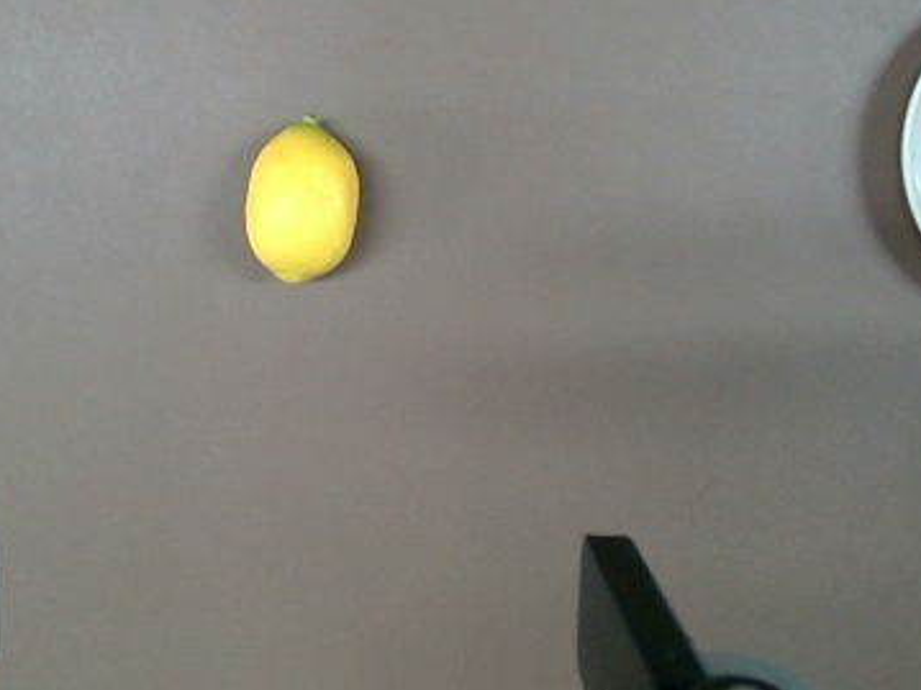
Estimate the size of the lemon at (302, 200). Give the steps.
Actual span ≈ 9.0 cm
Opposite edges: (302, 119), (302, 280)
Span in the image = 280 − 119 = 161 px
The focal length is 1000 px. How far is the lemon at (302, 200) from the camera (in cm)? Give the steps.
Distance from the camera = focal length × actual span / span in the image = 1000 × 9.0 / 161 = 55.9 cm
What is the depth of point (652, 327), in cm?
59.3
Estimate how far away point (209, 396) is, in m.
0.599
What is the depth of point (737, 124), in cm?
58.7
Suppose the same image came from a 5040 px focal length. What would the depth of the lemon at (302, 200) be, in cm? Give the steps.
Distance from the camera = focal length × actual span / span in the image = 5040 × 9.0 / 161 = 281.7 cm
